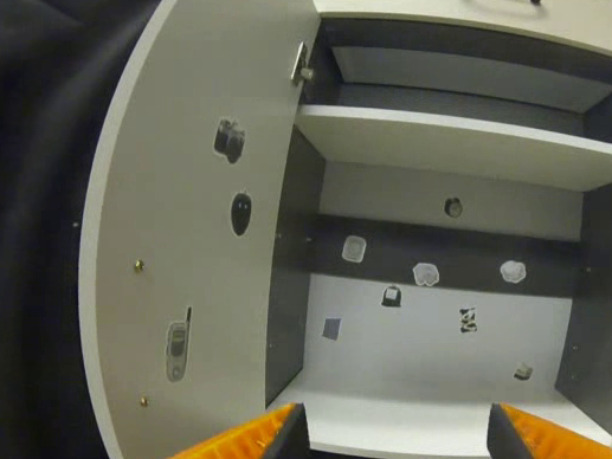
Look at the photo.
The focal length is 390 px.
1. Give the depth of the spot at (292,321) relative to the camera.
57.6 cm.
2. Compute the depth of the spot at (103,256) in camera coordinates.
17.0 cm.
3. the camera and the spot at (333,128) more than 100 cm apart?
No.
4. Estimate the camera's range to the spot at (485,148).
45.3 cm.
